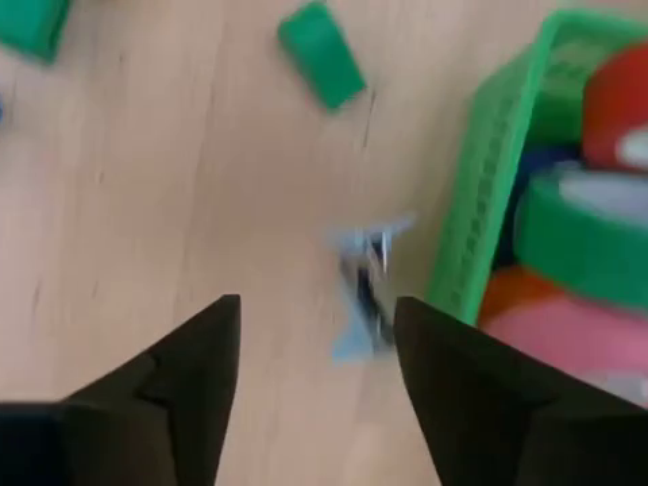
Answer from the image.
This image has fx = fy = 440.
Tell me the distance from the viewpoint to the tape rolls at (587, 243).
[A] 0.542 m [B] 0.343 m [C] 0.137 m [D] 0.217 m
C
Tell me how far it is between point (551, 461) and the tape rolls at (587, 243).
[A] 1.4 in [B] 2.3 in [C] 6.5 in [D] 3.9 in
D
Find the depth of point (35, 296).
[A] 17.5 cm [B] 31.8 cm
A
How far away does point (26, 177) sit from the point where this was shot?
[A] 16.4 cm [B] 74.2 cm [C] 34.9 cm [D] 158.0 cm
A
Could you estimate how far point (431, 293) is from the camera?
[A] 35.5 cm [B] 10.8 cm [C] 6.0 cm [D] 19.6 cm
D
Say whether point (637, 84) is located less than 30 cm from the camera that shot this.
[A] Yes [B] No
A
